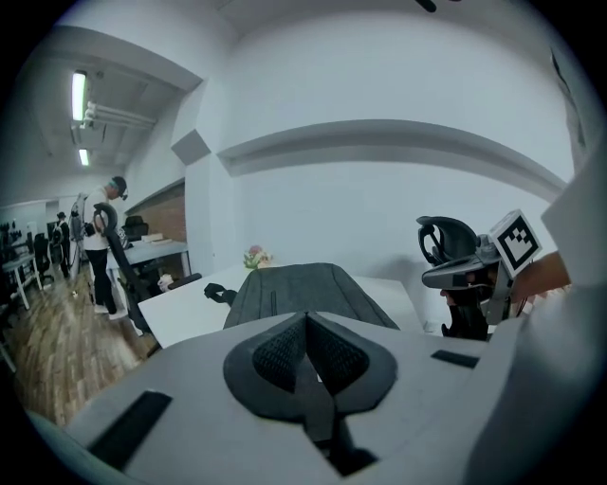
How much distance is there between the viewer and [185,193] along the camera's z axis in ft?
3.16

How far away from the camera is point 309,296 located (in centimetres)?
33.9

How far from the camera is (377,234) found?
0.71m

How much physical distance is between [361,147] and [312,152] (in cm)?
27.9

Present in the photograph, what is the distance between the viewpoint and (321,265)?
1.494 ft

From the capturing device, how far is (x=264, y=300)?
32.8 centimetres

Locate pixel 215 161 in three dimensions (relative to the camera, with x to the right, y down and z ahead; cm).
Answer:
(-62.6, -57.0, 83.4)

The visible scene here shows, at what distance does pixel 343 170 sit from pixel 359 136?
8.54 inches

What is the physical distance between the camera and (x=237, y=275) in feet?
1.92

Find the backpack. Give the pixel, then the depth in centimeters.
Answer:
(304, 289), 36.4 centimeters

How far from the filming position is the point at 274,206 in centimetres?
89.9

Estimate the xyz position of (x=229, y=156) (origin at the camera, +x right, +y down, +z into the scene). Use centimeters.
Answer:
(-55.4, -63.6, 89.9)

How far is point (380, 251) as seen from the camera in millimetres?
719

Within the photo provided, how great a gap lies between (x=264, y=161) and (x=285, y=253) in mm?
641

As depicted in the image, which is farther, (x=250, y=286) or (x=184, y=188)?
(x=184, y=188)

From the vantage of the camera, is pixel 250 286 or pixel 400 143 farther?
pixel 400 143

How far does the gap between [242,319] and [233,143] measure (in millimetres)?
984

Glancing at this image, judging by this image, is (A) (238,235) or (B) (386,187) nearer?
(B) (386,187)
